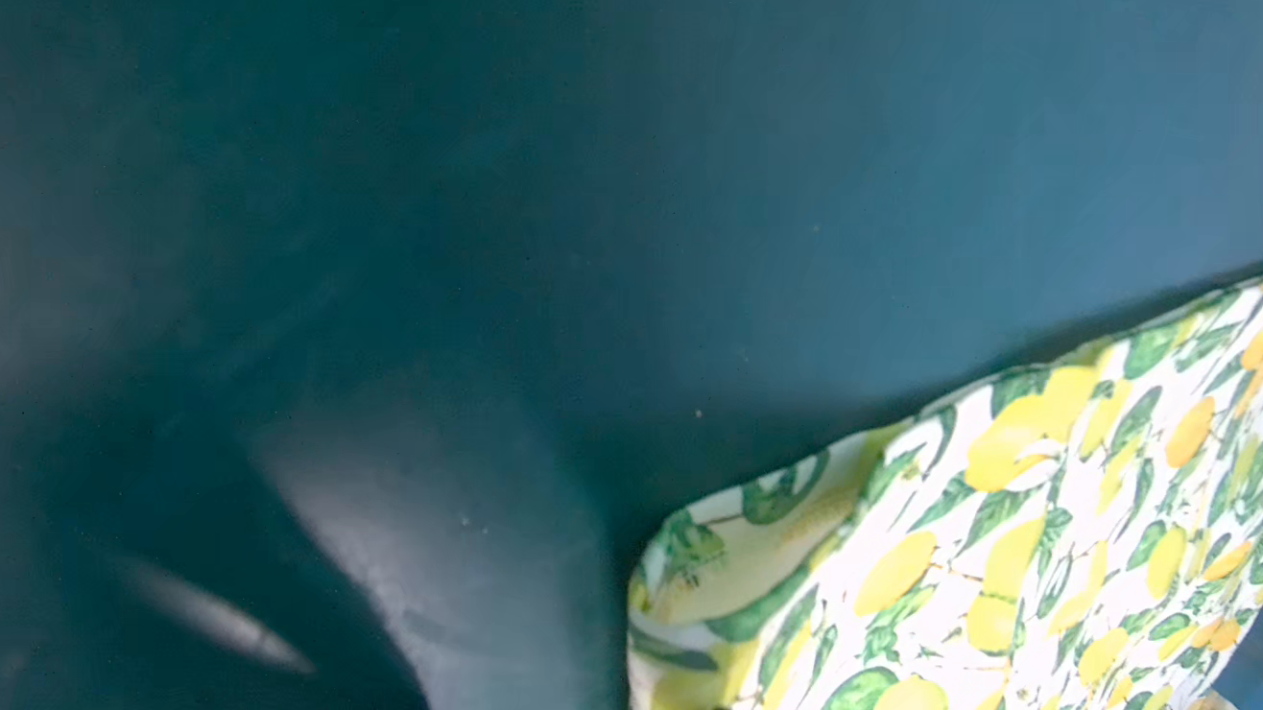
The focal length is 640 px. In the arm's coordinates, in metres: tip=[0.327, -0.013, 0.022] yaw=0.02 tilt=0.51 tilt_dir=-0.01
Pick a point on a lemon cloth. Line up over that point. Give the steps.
Lemon cloth: pixel (964, 608)
Going straight down, the gripper lands at: (554, 658)
Gap right in the image ≈ 0.102 m
Gap up in the image ≈ -0.036 m (measured in the arm's xy plane; from this camera angle, the point appears above the landing spot)
Image right, in the arm's axes = (cos(yaw), sin(yaw)) = (cos(0.02), sin(0.02)) = (1.000, 0.020)
Image up, in the arm's axes = (-sin(yaw), cos(yaw)) = (-0.020, 1.000)
Move = gap right × image right + gap up × image up = 0.102 × (1.000, 0.020) + (-0.036) × (-0.020, 1.000) = (0.103, -0.034) m
Goal = tip + move = (0.327, -0.013) + (0.103, -0.034) = (0.430, -0.047) m
Distance to move = √(0.103² + (-0.034)²) = 0.108 m
Lined up before the move (within 0.02 m)? 0.108 ≥ 0.02, so no
